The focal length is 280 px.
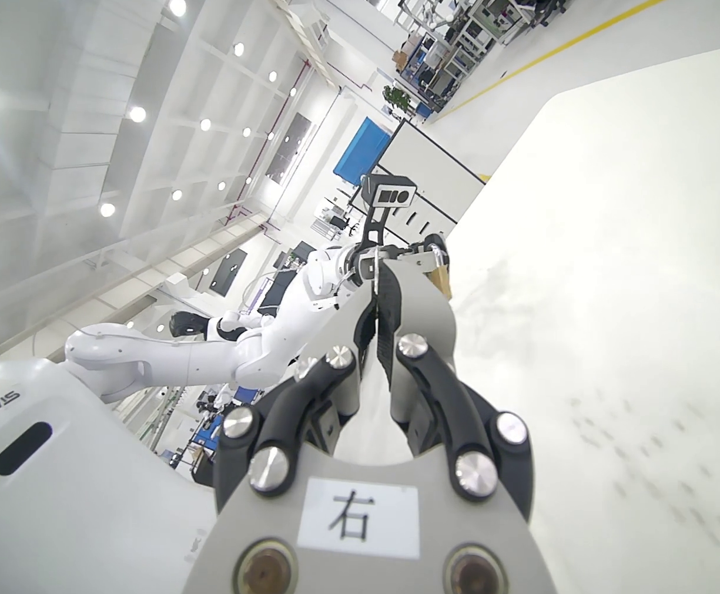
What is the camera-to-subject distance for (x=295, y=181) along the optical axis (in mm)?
5752

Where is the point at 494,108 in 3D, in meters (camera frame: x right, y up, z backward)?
(1.613, 2.241, -3.130)

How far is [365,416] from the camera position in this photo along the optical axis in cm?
57.2

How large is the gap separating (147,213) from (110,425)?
15.441 feet

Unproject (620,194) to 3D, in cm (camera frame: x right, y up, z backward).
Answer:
(27.5, 10.7, -27.5)

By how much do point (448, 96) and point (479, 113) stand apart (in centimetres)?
223.9

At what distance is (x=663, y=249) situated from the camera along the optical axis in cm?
21.4

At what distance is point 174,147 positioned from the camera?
144.93 inches

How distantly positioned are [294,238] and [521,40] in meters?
4.97

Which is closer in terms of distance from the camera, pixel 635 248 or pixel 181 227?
pixel 635 248

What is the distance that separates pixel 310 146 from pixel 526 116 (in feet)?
14.46

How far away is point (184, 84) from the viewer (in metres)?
3.22

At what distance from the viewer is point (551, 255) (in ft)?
1.08

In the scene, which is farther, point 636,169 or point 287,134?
point 287,134

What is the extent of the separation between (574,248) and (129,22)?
3.90 meters

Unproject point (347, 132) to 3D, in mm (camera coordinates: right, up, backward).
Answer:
(-245, 3428, -5608)

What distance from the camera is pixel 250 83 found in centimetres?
424.8

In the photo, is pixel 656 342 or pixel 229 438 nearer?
pixel 229 438

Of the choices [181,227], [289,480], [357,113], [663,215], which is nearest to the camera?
[289,480]

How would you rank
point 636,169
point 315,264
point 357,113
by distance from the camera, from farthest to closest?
point 357,113 > point 315,264 > point 636,169

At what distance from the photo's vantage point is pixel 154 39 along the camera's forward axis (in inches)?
98.62

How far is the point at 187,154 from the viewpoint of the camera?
3.95 metres

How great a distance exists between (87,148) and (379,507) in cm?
408.2
